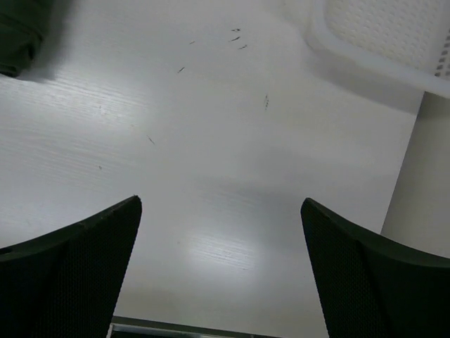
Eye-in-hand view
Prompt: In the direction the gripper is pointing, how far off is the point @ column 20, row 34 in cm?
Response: 19.6 cm

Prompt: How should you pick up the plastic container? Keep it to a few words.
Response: Grip its rim gently and lift.

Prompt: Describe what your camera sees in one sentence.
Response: A pale, scuffed tabletop lies between my two dark gripper fingers, with part of a white perforated plastic container at the top right and a dark green item at the top left.

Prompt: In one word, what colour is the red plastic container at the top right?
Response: White

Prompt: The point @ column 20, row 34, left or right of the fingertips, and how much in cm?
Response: left 21.0 cm

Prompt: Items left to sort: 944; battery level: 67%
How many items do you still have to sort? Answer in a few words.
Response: 944 items

